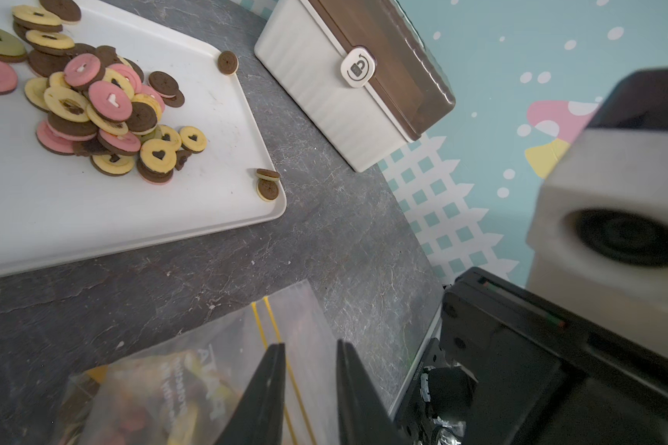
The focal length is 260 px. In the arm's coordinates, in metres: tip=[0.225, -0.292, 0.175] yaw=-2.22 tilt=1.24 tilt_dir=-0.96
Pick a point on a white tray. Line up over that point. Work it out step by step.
White tray: pixel (29, 210)
Going straight down, the gripper lands at: (164, 391)
Error right in the picture ≈ -0.123 m
Error up in the picture ≈ 0.095 m
Picture right, in the arm's axes = (cos(yaw), sin(yaw)) = (cos(-2.22), sin(-2.22)) = (-0.605, -0.797)
Picture up, in the arm's axes = (-sin(yaw), cos(yaw)) = (0.797, -0.605)
Move = error right × picture right + error up × picture up = -0.123 × (-0.605, -0.797) + 0.095 × (0.797, -0.605) = (0.150, 0.041) m
Goal = tip + move = (0.225, -0.292) + (0.150, 0.041) = (0.375, -0.251) m
Distance to move = √(0.150² + 0.041²) = 0.156 m
Already lined up (within 0.02 m)? 0.156 ≥ 0.02, so no
